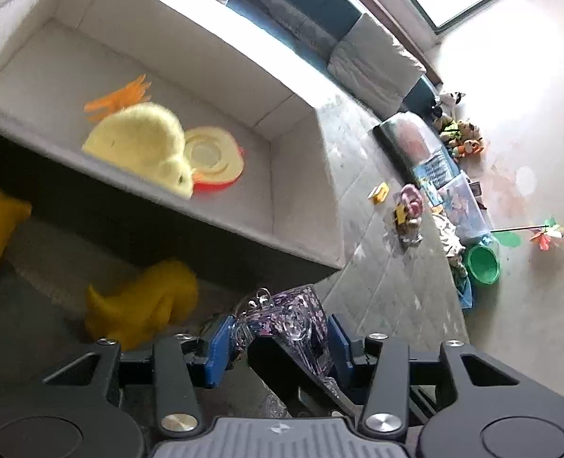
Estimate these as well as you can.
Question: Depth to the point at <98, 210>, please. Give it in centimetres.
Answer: Close to 16.1 cm.

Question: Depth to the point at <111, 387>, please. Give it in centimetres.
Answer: Close to 7.0 cm.

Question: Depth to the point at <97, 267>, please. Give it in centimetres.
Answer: Close to 18.8 cm.

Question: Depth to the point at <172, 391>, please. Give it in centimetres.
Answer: Close to 7.2 cm.

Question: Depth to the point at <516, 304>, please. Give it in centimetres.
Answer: Close to 167.7 cm.

